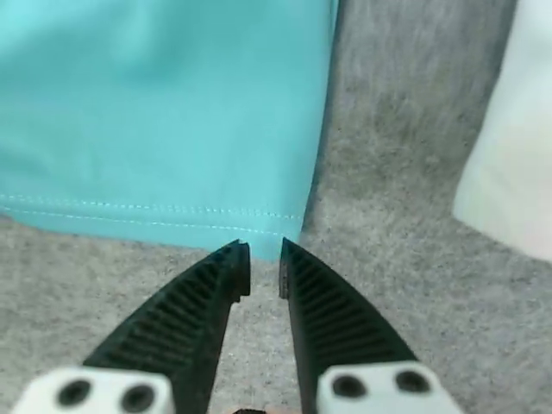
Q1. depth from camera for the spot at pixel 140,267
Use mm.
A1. approximately 160mm

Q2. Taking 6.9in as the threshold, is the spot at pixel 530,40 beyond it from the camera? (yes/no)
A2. no

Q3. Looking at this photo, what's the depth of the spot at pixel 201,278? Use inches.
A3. approximately 4.4in

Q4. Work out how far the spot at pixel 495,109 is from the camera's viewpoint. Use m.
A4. approximately 0.085m

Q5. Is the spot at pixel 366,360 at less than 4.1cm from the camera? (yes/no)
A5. no

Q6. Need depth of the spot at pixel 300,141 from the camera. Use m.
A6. approximately 0.130m

